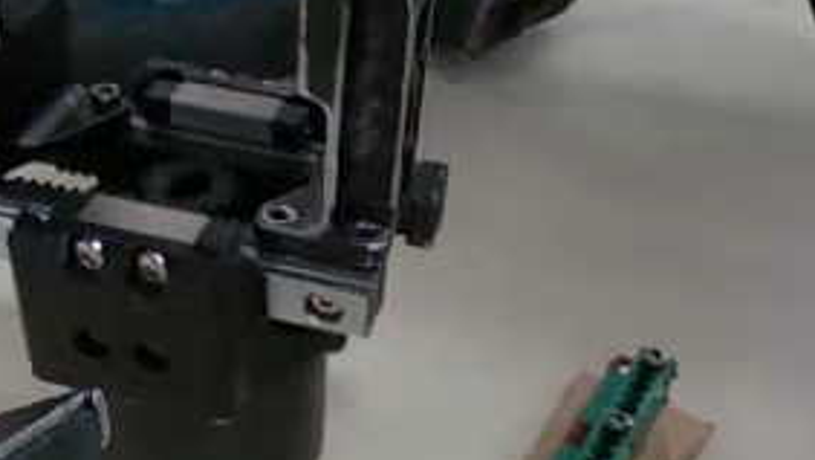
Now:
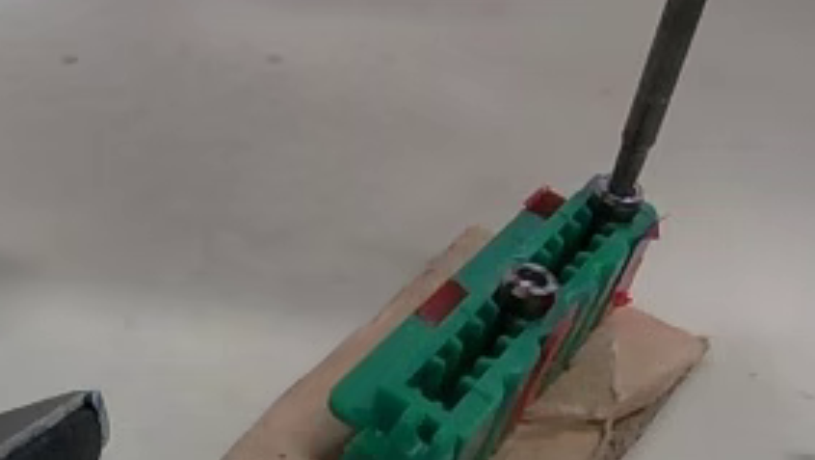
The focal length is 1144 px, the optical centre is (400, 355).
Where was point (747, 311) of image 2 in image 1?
[742, 423]
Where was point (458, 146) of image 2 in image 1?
[587, 324]
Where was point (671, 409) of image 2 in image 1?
out of view
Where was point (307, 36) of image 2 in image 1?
[500, 253]
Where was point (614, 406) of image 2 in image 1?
out of view
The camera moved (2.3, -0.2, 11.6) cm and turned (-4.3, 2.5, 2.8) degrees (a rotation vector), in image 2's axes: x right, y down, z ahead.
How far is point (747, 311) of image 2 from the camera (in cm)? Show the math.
In image 1: (742, 423)
Lens distortion: small
With the camera's turn undone = (742, 423) rotated by (4.3, -2.5, -2.8) degrees = (689, 321)
Shift in x = 689 - 747 = -58 px
Pixels from centre = 689 - 400 = 289 px
Depth = (focal length * move right - pixels from centre * move ahead) / shift = (1144 * 2.3 - 289 * 11.6) / (-58) = (2631.2 - 3352.4) / (-58) = -721.2 / (-58) = 12.4 cm
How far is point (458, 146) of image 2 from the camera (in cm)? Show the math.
In image 1: (587, 324)
Lens distortion: small
With the camera's turn undone = (587, 324) rotated by (4.3, -2.5, -2.8) degrees = (533, 230)
Shift in y = 230 - 146 = 84 px
Pixels from centre = 230 - 355 = -125 px
Depth = (focal length * move down - pixels from centre * move ahead) / shift = (1144 * (-0.2) - (-125) * 11.6) / 84 = (-228.8 - (-1450)) / 84 = 1221.2 / 84 = 14.5 cm
